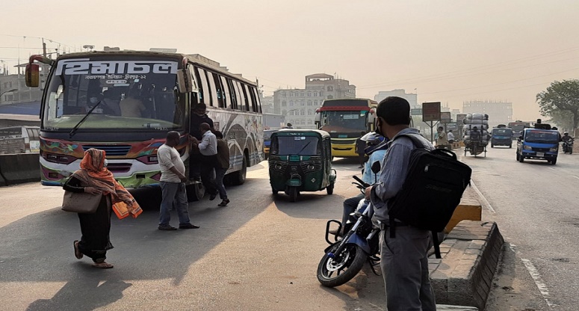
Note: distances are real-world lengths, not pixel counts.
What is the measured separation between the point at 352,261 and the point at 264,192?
963 centimetres

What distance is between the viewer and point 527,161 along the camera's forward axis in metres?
33.9

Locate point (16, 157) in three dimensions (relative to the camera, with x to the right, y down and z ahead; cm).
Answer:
(-885, 6, 1939)

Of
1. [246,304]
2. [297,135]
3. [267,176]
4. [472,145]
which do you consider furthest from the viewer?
[472,145]

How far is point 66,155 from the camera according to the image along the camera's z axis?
11250 mm

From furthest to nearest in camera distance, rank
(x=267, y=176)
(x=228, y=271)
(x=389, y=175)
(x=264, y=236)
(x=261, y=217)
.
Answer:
(x=267, y=176)
(x=261, y=217)
(x=264, y=236)
(x=228, y=271)
(x=389, y=175)

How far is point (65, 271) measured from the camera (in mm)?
7020

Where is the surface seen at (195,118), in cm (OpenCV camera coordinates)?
(-204, -80, 1296)

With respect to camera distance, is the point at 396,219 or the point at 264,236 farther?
the point at 264,236

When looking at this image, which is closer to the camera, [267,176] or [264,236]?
[264,236]

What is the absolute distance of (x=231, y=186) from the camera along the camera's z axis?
58.3ft

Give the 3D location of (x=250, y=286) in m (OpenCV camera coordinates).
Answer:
(-0.42, 1.40, 6.39)

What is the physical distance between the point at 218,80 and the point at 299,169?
12.6 feet

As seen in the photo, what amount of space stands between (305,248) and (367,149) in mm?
2656

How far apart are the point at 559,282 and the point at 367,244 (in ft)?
7.89

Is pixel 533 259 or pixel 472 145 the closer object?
pixel 533 259

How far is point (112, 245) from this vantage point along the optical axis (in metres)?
8.23

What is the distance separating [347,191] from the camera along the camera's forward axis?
16.3 metres

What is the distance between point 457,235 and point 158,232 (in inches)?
184

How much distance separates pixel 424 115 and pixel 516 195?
110ft

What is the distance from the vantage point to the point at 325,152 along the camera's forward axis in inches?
564

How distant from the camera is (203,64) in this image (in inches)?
579

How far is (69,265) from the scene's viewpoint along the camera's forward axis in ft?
24.2
